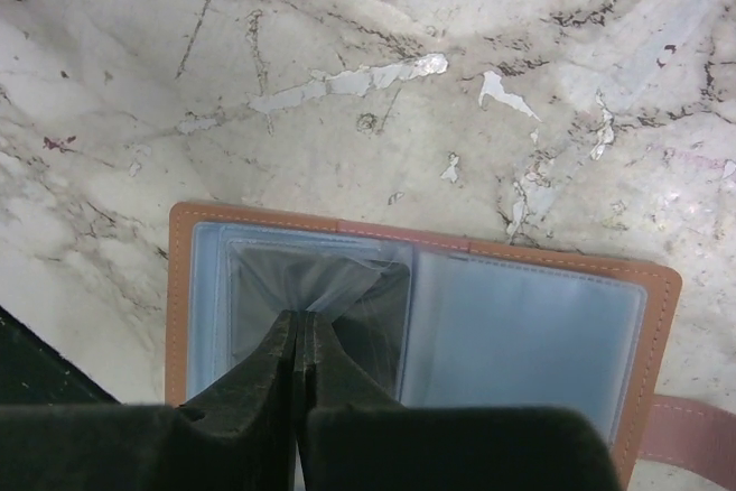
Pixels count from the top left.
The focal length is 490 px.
To get my fingers lined up with the card holder seen at [529, 325], which way and how far do I move sideways in m? -> right 0.070
